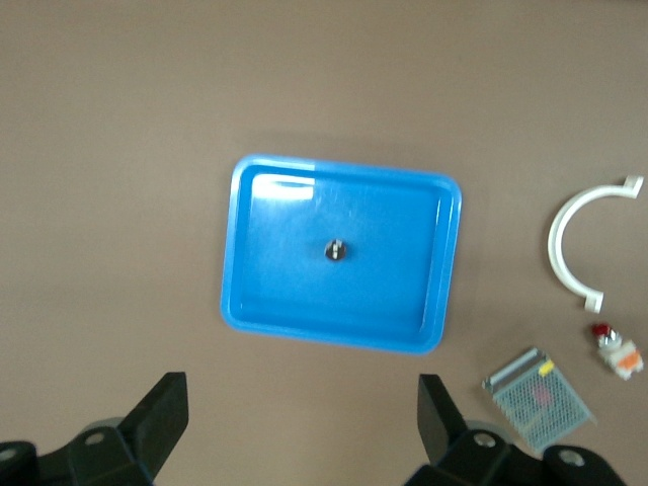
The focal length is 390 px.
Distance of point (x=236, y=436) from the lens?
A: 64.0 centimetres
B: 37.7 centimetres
A
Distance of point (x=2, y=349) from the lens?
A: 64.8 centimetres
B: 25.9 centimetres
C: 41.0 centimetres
A
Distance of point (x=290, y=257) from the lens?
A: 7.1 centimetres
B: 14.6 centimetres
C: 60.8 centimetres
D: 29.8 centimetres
C
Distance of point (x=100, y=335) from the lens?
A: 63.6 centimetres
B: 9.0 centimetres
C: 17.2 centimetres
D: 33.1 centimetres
A
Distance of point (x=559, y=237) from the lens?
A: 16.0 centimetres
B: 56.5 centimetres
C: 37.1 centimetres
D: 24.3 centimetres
B
